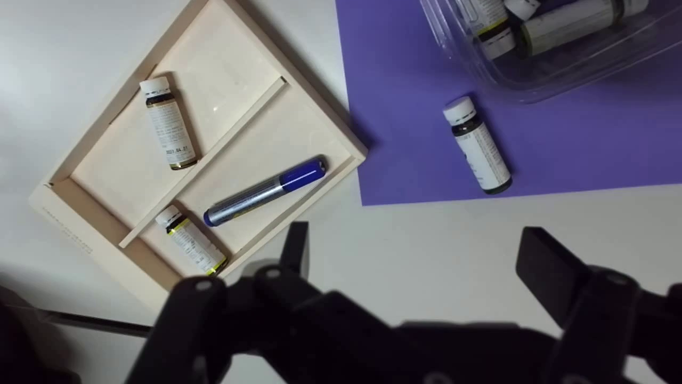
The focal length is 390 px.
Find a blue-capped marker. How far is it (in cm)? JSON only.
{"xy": [306, 172], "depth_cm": 33.4}
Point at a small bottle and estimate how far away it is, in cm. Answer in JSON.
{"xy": [470, 129], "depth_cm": 29.3}
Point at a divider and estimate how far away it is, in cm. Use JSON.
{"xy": [280, 81], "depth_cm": 30.0}
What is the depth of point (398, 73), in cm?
30.8
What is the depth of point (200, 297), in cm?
10.2
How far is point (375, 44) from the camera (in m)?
0.302
